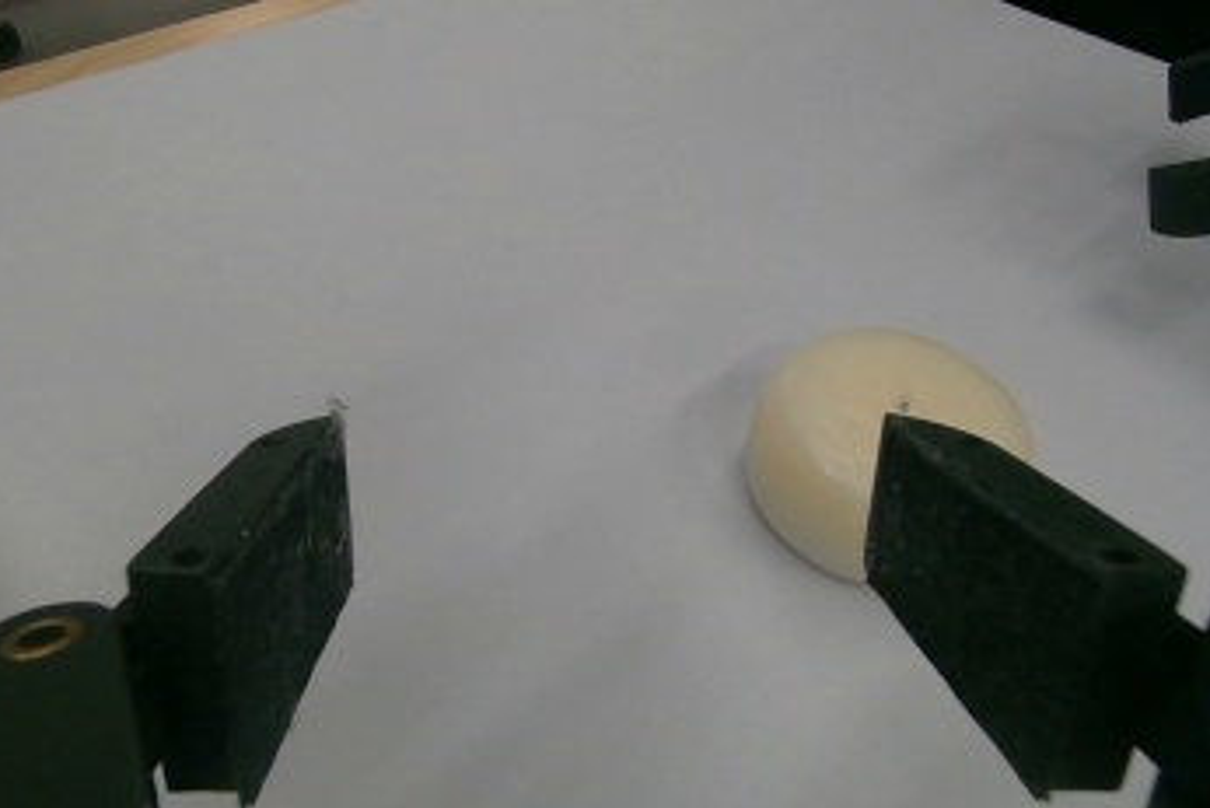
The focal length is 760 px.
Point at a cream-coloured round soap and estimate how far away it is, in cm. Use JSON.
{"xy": [869, 376], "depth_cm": 18.8}
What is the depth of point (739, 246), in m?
0.28
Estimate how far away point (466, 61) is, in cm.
36.0
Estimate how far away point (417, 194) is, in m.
0.29
